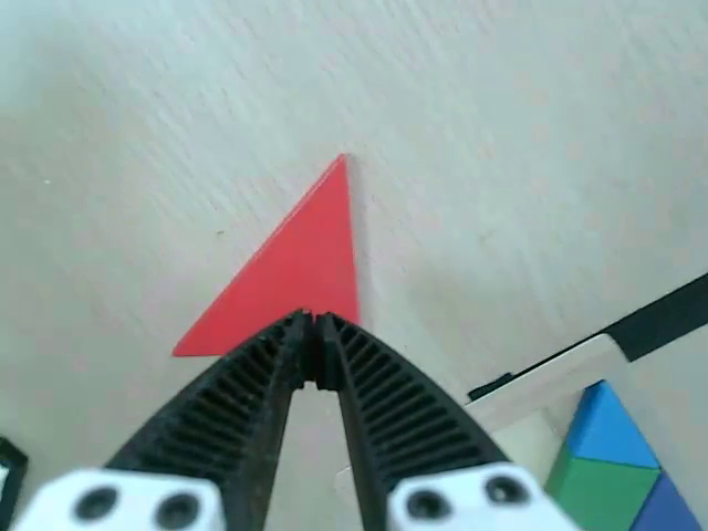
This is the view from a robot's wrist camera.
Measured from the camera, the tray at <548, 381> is 0.187m away.
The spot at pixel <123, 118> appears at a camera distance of 0.156m.
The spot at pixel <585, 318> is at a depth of 0.180m.
